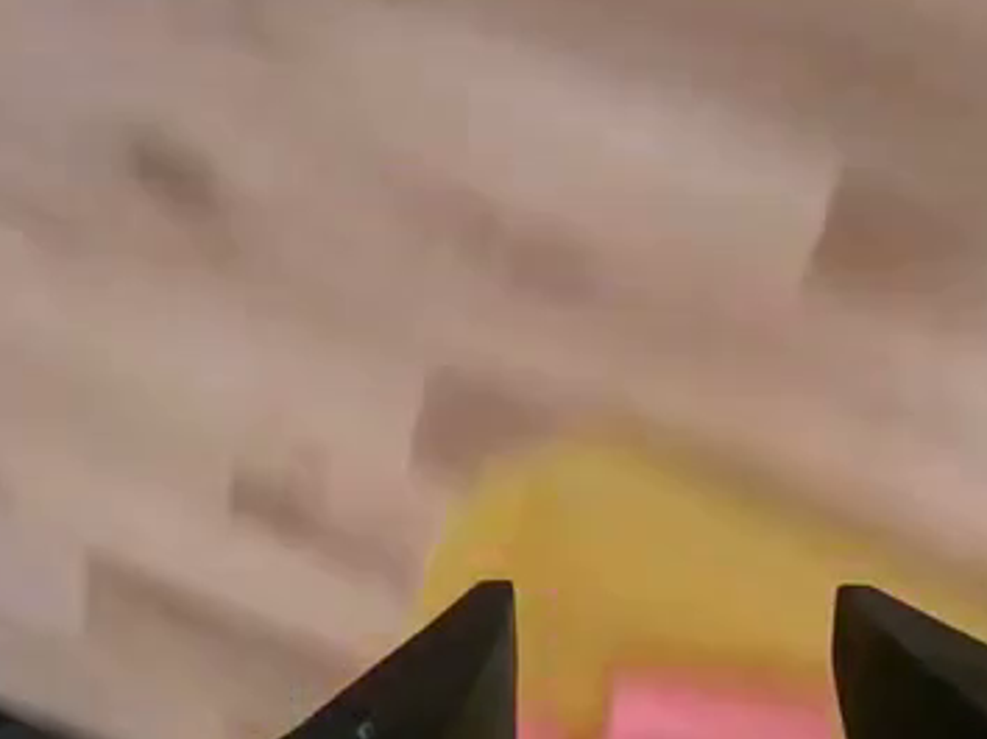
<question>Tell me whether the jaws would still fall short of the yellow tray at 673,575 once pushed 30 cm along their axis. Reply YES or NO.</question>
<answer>NO</answer>
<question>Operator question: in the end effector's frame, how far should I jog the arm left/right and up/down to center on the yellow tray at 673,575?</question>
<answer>right: 0.7 cm / down: 8.4 cm</answer>
